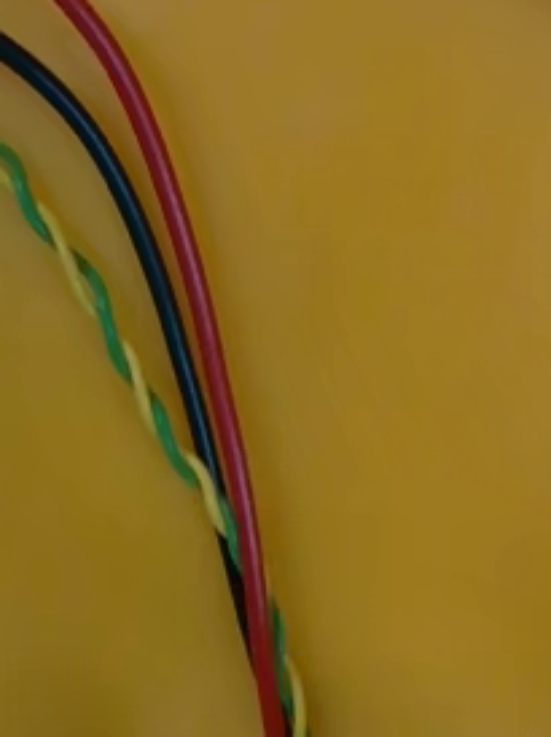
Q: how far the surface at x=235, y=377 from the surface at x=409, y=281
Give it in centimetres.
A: Straight line: 1.8 centimetres.
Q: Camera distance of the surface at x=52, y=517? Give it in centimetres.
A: It's about 10.2 centimetres away.
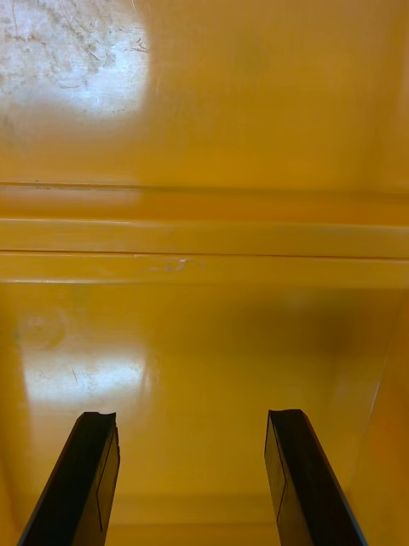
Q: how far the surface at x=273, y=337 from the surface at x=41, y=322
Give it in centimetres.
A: Straight line: 16.2 centimetres.
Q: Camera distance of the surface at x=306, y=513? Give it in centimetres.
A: It's about 6.7 centimetres away.
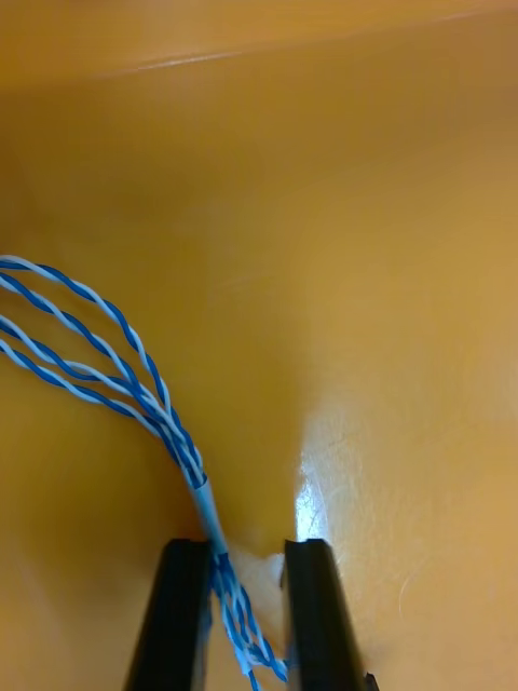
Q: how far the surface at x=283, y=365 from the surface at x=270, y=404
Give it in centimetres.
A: Straight line: 1.0 centimetres.
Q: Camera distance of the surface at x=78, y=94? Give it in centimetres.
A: It's about 8.1 centimetres away.
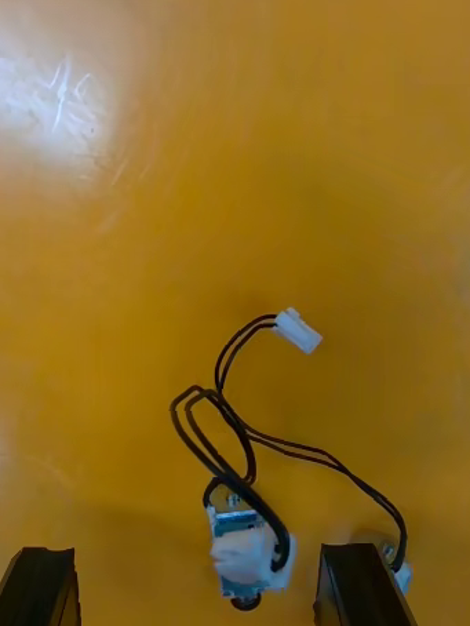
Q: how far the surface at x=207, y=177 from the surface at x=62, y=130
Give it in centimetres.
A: Straight line: 2.9 centimetres.
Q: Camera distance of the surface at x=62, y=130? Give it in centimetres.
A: It's about 10.1 centimetres away.
